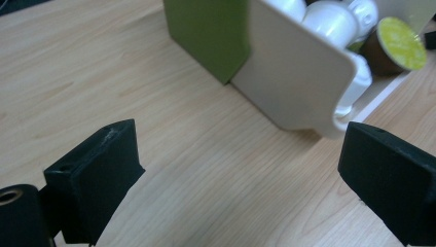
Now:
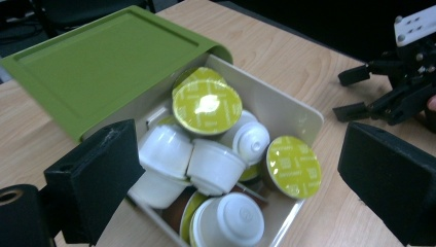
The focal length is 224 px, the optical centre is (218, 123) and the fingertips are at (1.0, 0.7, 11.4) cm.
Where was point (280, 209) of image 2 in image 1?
[379, 85]
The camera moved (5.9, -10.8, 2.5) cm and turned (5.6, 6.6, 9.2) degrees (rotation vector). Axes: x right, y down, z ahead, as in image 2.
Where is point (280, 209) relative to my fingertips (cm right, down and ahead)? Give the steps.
In image 1: (379, 85)
Lens distortion: small
With the camera's turn undone = (379, 85) rotated by (-5.6, -6.6, -9.2) degrees = (335, 88)
Parallax in y = 88 - 209 = -121 px
Pixels from centre = 88 - 123 = -35 px
Depth = (focal length · move down - pixels from centre · move ahead) / parallax = (224 · (-10.8) - (-35) · 2.5) / (-121) = (-2419.2 - (-87.5)) / (-121) = -2331.7 / (-121) = 19.3 cm
Right of the camera = (x - centre x) · depth / focal length = (280 - 218) · 19.3 / 224 = 5.3 cm
Down from the camera = (y - centre y) · depth / focal length = (209 - 123) · 19.3 / 224 = 7.4 cm
From the fingertips = (right, down, depth) - fingertips = (5.3, 7.4, 19.3) - (1.0, 0.7, 11.4) = (4.3, 6.7, 7.9) cm
Between the fingers? no
